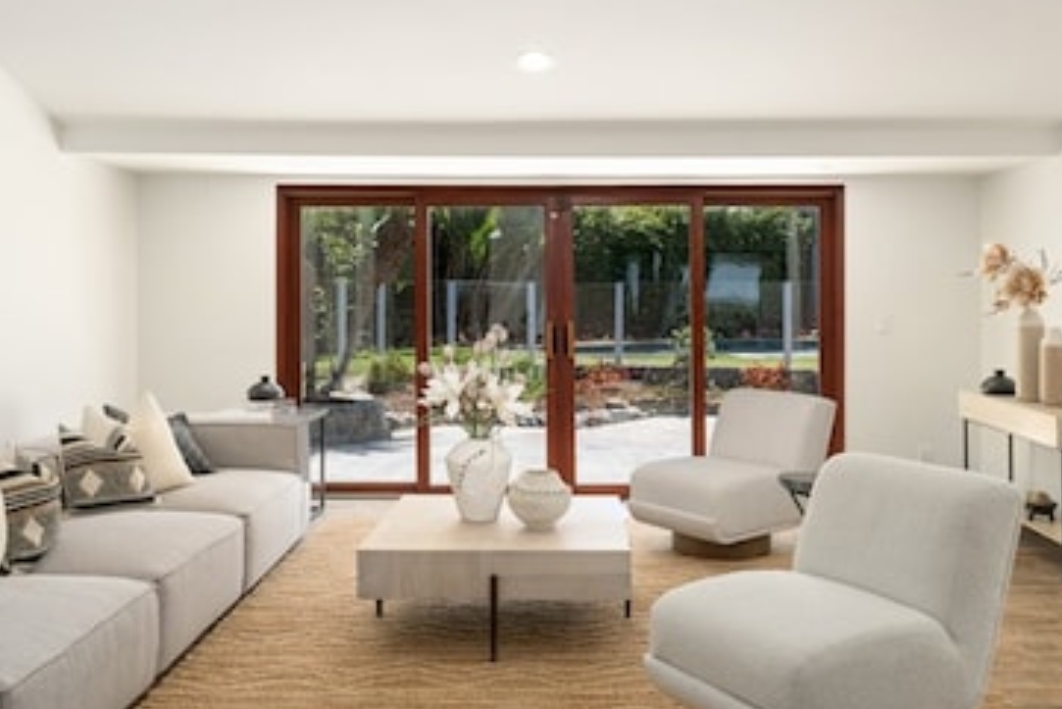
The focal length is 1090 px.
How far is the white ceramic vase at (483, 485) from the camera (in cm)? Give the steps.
Opposite edges: (479, 437), (479, 525)
True size ≈ 35.4 cm
Size in pixels = 525 − 437 = 88 px
Distance from the camera = focal length × true size ÷ size in pixels = 1090 × 35.4 ÷ 88 = 438.5 cm
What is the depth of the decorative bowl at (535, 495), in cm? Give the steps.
Opposite edges: (506, 499), (572, 499)
True size ≈ 25.7 cm
Size in pixels = 572 − 506 = 66 px
Distance from the camera = focal length × true size ÷ size in pixels = 1090 × 25.7 ÷ 66 = 424.4 cm
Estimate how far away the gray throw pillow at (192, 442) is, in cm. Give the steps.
Opposite edges: (173, 413), (204, 475)
True size ≈ 34.2 cm
Size in pixels = √((204 − 173)² + (475 − 413)²) = 69 px
Distance from the camera = focal length × true size ÷ size in pixels = 1090 × 34.2 ÷ 69 = 540.3 cm
